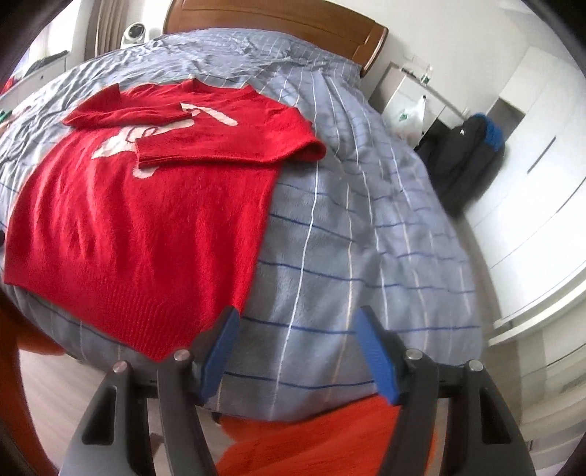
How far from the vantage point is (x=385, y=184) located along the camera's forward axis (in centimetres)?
34.8

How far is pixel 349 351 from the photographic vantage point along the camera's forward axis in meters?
0.177

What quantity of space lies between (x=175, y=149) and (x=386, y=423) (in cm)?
35.5

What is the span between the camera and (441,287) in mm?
237

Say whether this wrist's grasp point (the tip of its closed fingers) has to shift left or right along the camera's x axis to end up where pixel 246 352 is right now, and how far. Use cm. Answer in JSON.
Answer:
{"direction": "left", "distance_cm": 4.1}

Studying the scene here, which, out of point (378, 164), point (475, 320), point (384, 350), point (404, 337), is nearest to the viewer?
point (384, 350)

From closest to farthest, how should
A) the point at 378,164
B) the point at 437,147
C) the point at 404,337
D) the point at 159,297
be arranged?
the point at 159,297 → the point at 404,337 → the point at 378,164 → the point at 437,147

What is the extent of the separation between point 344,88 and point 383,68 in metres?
1.205

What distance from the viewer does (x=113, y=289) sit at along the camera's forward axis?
0.437ft

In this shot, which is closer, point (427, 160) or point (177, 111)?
point (177, 111)

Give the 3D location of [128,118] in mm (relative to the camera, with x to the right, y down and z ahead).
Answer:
(-244, -192, 216)

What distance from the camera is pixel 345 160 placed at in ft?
1.186

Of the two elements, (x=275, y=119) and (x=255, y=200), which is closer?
(x=255, y=200)

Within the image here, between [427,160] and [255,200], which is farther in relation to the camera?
[427,160]

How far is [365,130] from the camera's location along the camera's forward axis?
0.443 m

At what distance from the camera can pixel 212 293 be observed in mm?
166

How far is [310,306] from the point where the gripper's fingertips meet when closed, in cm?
6.1

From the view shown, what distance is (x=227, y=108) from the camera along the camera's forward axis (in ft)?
1.067

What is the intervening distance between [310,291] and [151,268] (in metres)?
0.136

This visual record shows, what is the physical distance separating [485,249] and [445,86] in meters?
1.529

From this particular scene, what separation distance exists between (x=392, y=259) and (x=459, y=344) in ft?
0.472

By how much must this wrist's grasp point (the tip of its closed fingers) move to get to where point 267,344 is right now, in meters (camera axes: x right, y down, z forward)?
(-0.024, 0.039, 0.040)

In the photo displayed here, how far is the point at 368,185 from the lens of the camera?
1.094ft

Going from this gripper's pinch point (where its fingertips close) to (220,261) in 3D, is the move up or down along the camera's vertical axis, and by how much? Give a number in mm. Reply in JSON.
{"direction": "up", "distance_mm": 27}

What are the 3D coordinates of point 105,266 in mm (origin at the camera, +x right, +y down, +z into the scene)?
(-157, 13, 135)

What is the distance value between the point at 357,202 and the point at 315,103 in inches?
14.25

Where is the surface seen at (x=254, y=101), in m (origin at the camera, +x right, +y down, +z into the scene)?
(-0.082, -0.295, 0.369)
